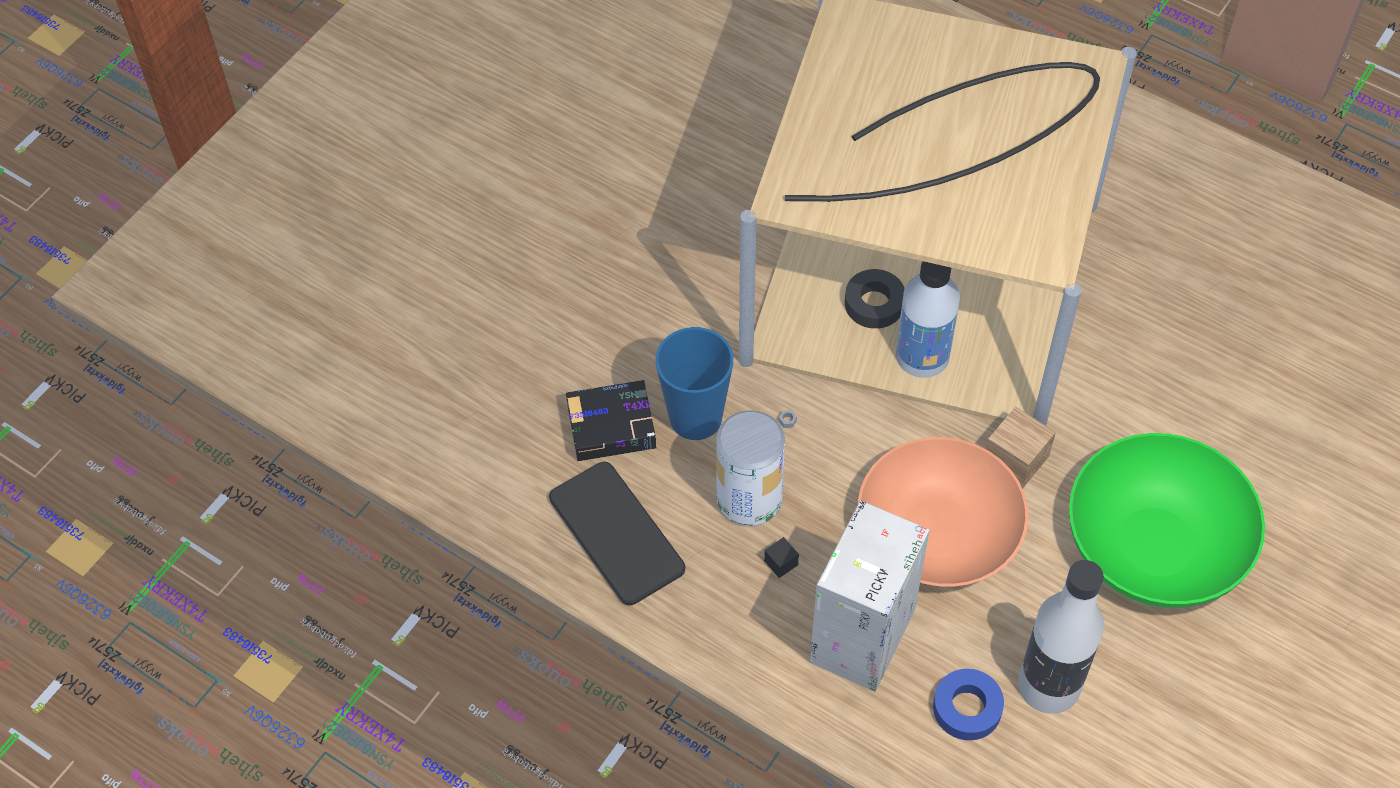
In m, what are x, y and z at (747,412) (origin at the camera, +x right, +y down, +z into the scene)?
(0.046, 0.018, 1.956)

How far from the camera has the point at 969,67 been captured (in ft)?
6.600

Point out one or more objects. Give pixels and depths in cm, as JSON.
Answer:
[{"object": "cup", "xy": [694, 370], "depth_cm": 207.2}, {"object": "box", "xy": [867, 595], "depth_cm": 179.9}]

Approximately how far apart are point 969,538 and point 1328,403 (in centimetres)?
41.4

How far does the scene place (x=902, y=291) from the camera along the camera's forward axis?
214.4 centimetres

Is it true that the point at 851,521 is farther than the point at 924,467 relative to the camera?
No

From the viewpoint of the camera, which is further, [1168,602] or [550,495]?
[550,495]

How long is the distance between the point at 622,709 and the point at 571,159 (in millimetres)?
850

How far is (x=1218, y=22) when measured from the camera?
3.410m

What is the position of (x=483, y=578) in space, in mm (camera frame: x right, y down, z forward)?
(-307, 262, 2872)

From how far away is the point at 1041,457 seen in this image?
6.686ft

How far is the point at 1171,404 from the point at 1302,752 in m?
0.390

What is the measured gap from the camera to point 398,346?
7.043ft

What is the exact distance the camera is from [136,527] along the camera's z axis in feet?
9.585

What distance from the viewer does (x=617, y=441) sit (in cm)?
205.2

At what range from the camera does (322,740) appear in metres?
2.745

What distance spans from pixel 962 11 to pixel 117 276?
1.015 metres
